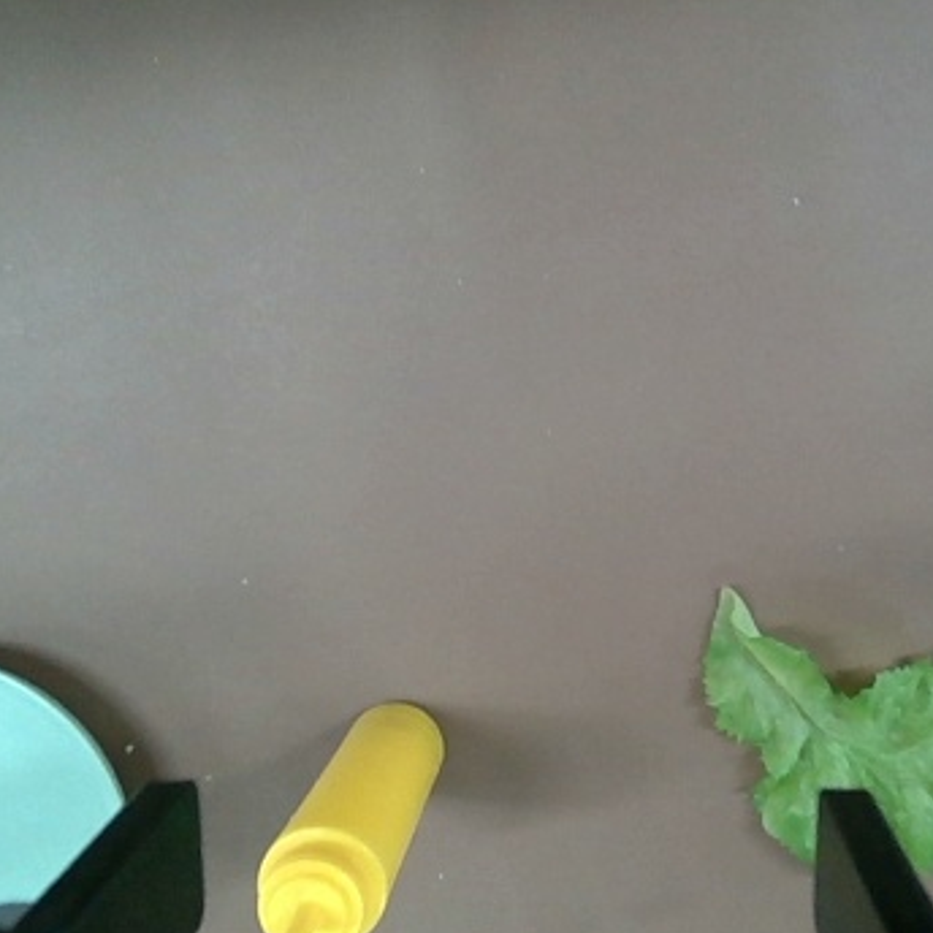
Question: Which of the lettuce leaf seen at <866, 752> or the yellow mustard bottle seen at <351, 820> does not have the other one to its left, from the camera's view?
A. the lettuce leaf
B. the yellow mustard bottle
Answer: B

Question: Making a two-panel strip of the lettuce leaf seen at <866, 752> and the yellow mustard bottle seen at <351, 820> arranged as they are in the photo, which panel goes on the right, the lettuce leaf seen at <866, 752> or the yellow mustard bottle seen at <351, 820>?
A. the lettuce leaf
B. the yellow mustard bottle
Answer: A

